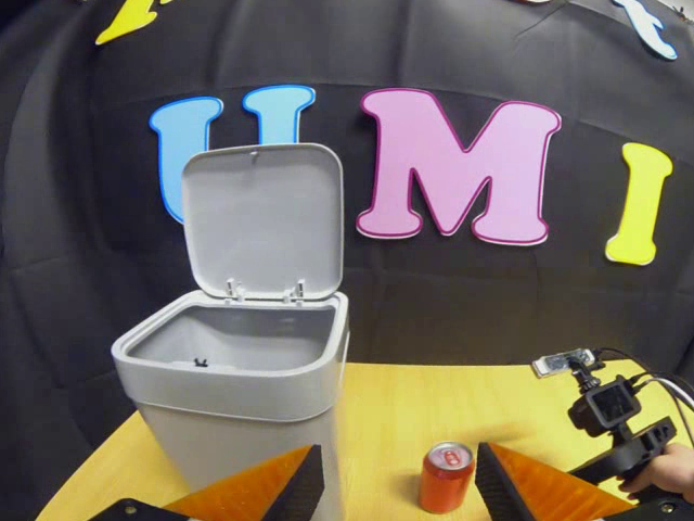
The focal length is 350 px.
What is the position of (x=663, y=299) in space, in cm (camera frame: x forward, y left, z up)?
(55.9, -73.4, -7.3)

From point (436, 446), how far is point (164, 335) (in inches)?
13.92

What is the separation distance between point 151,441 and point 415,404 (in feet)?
1.651

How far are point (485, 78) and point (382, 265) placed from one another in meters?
0.450

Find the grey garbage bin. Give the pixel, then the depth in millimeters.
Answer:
[241,380], 223 millimeters

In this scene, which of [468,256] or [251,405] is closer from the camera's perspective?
[251,405]

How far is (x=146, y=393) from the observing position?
23.8 cm

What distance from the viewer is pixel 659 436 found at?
0.616 ft

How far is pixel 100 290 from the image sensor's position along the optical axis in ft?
2.393

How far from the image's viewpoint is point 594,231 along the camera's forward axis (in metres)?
0.556

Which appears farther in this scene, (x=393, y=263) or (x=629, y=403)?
(x=393, y=263)

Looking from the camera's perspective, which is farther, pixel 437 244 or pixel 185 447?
pixel 437 244

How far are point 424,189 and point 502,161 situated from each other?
0.506ft

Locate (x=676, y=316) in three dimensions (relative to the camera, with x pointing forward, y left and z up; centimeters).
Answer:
(56.0, -80.9, -12.4)

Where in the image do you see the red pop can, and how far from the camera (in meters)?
(447, 478), 0.307 meters

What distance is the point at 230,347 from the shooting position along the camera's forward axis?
462 mm

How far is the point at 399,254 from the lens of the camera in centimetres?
63.8

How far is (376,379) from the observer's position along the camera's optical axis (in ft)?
2.226

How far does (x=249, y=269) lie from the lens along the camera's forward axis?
1.358 ft
